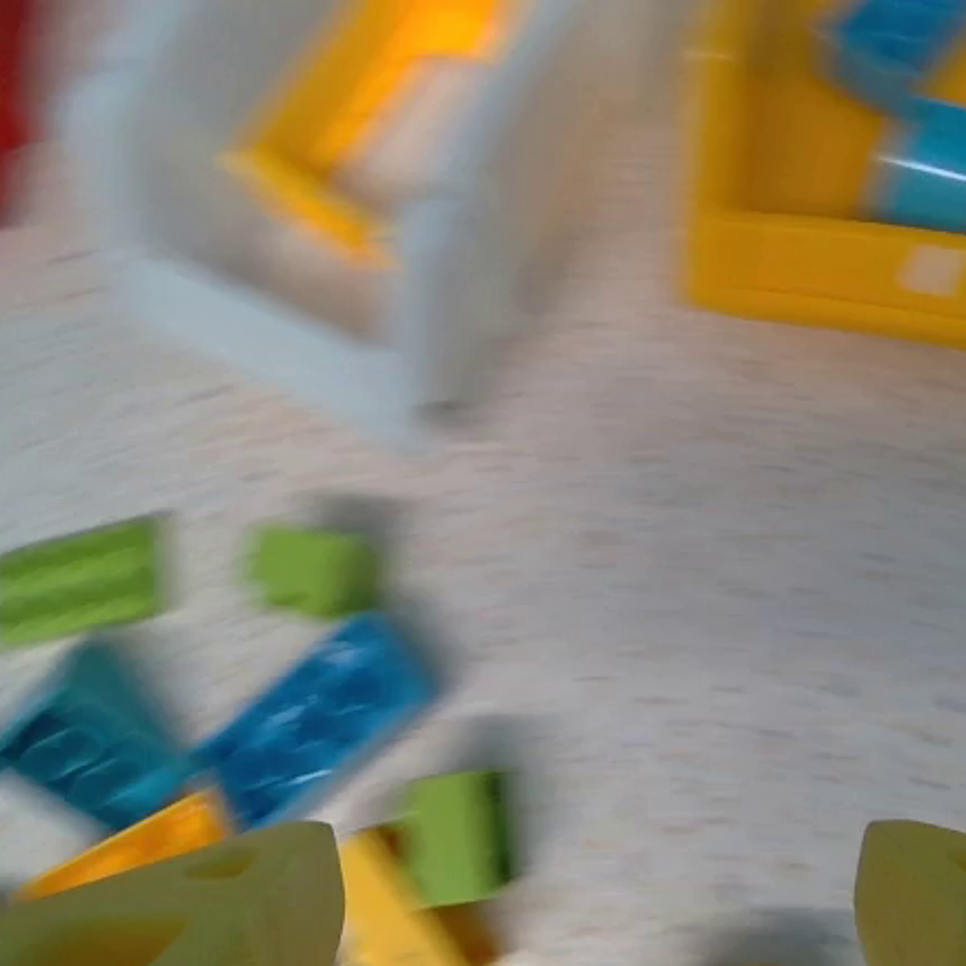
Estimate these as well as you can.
gripper-frame offset to the yellow bin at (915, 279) (m)? Digits only. Positive means right and up and forward. 0.082, 0.035, 0.159
